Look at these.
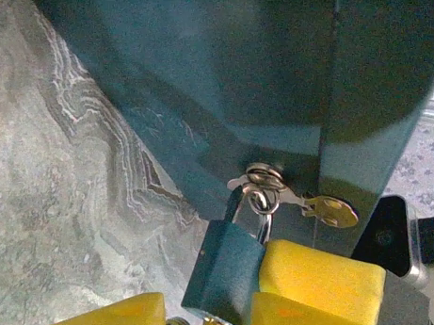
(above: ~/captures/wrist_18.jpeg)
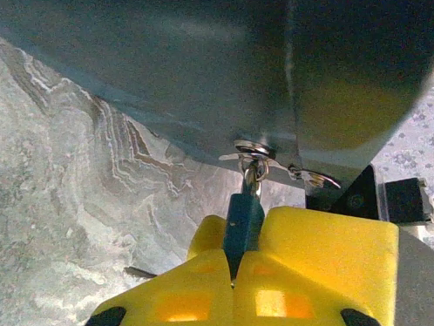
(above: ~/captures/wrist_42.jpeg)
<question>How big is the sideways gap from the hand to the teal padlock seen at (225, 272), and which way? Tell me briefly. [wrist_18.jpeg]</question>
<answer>Close to 0.5 centimeters right.</answer>
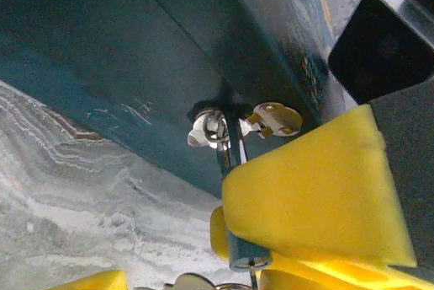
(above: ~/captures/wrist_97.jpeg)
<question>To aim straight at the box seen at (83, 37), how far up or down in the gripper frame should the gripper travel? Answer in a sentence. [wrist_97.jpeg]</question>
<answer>You need 6.5 centimeters up.</answer>
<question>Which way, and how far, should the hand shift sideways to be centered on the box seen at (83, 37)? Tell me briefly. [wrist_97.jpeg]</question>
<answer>2.7 centimeters left, approximately.</answer>
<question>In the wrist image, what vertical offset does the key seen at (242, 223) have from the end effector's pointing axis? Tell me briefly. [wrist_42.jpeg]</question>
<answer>Target offset 1.1 centimeters up.</answer>
